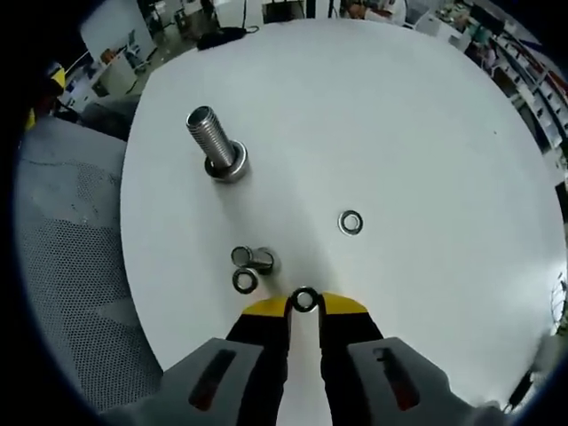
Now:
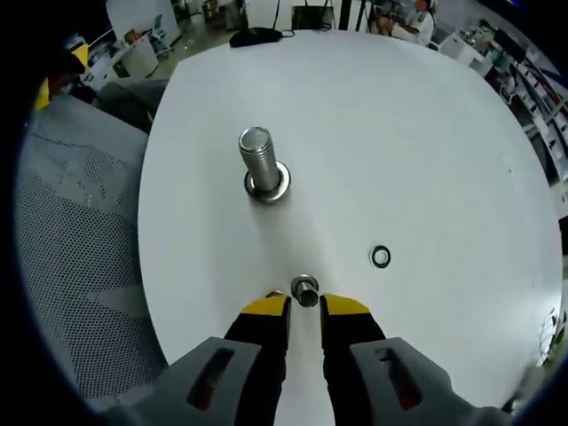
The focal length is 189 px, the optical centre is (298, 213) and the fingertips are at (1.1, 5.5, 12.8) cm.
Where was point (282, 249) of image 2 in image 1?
[247, 224]
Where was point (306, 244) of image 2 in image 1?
[270, 216]
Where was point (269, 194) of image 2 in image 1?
[229, 171]
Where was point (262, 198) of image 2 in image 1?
[223, 176]
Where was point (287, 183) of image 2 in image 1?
[243, 157]
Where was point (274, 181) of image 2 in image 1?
[229, 156]
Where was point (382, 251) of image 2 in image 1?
[352, 215]
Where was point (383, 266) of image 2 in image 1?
[355, 232]
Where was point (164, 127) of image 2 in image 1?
[141, 134]
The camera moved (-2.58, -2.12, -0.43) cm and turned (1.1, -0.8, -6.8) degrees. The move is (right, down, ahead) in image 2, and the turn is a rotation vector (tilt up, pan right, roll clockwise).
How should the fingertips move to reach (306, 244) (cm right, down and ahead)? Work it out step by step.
In image 1: (270, 216)
Lens distortion: small
With the camera's turn undone = (270, 216) rotated by (-1.1, 0.8, 6.8) degrees = (272, 216)
Shift in x = 272 - 306 = -34 px
Pixels from centre = 272 - 298 = -26 px
Depth = (focal length * move right - pixels from centre * move ahead) / shift = (189 * (-2.58) - (-26) * (-0.43)) / (-34) = (-487.62 - 11.18) / (-34) = -498.8 / (-34) = 14.7 cm
Right of the camera = (x - centre x) * depth / focal length = (306 - 298) * 14.7 / 189 = 0.6 cm
Down from the camera = (y - centre y) * depth / focal length = (244 - 213) * 14.7 / 189 = 2.4 cm
From the fingertips = (right, down, depth) - fingertips = (0.6, 2.4, 14.7) - (1.1, 5.5, 12.8) = (-0.5, -3.1, 1.9) cm
Would closing now pinch that exact spot? no
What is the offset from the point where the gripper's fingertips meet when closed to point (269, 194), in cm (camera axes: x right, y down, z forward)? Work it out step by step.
In image 1: (229, 171)
Lens distortion: too large to triangulate
Estimated depth ≈ 13.8 cm
Right of the camera = (x - centre x) * depth / focal length = (269 - 298) * 13.8 / 189 = -2.1 cm
Down from the camera = (y - centre y) * depth / focal length = (194 - 213) * 13.8 / 189 = -1.4 cm
From the fingertips = (right, down, depth) - fingertips = (-2.1, -1.4, 13.8) - (1.1, 5.5, 12.8) = (-3.2, -6.9, 1.0) cm
Would closing now pinch that exact spot? no
